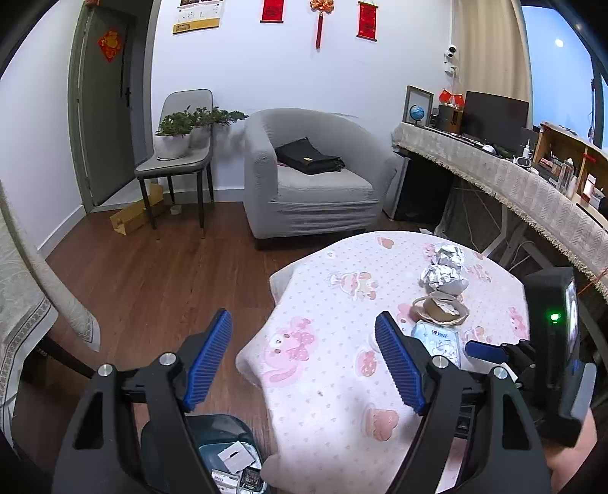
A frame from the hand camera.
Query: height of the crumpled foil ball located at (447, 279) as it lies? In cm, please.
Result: ~4.9 cm
